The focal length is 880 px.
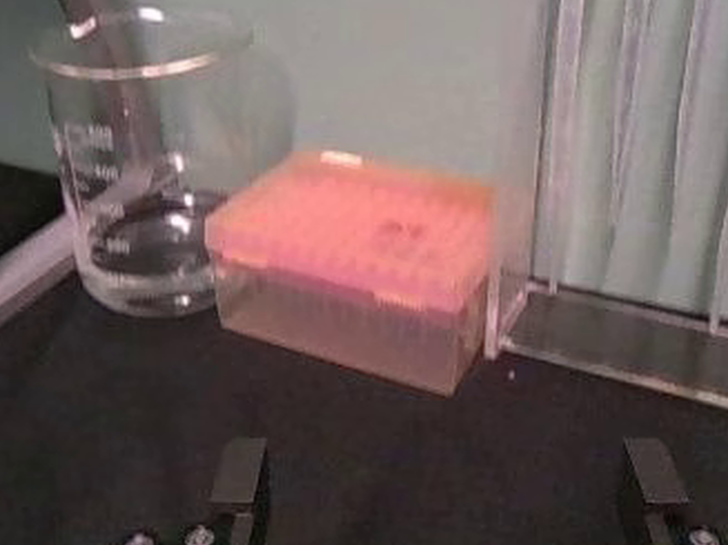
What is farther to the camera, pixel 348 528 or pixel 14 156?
pixel 14 156

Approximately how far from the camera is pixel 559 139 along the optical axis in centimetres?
37.6

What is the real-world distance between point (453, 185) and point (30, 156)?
283 millimetres

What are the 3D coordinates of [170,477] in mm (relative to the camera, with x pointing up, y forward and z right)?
(-71, 318, -67)

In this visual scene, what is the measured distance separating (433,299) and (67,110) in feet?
0.54

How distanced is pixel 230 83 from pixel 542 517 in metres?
0.21

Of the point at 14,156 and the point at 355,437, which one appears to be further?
the point at 14,156

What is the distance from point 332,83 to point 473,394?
165mm

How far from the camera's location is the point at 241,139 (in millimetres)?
384

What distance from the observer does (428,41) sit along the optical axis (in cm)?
38.5

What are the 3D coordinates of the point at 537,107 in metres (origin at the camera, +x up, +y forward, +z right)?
(0.071, 0.369, 0.074)

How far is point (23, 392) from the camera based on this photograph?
1.178 ft

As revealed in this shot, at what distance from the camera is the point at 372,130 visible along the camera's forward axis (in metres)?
0.42

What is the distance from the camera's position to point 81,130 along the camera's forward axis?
35.4 cm

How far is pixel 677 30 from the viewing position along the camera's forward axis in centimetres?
33.4

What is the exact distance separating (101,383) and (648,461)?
0.26 meters

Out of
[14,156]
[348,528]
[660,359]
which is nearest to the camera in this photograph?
[348,528]

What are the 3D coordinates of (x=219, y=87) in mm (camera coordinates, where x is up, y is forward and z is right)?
(76, 357, -59)

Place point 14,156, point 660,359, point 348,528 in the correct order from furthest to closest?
point 14,156 → point 660,359 → point 348,528

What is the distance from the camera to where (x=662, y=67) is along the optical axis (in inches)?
13.55

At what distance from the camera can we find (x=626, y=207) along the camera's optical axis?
0.38 meters

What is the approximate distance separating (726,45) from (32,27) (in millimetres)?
364
